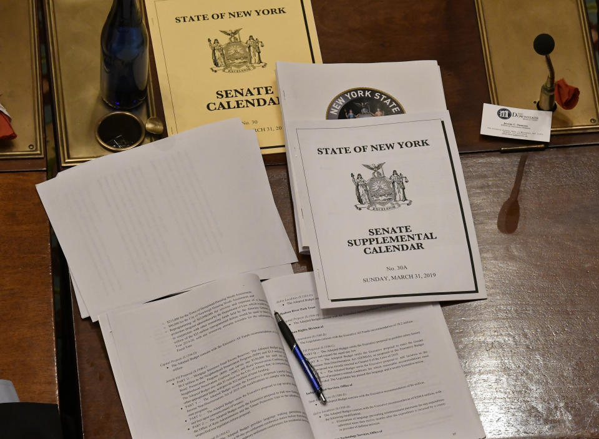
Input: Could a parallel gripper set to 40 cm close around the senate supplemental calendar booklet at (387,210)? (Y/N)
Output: Y
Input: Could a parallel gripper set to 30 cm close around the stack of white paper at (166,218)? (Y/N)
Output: Y
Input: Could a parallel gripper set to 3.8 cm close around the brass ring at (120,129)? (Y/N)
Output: N
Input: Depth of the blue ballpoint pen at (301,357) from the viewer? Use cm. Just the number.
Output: 115.4
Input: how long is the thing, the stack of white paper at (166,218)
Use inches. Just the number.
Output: 10.8
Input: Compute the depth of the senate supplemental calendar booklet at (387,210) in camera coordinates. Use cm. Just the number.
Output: 123.7
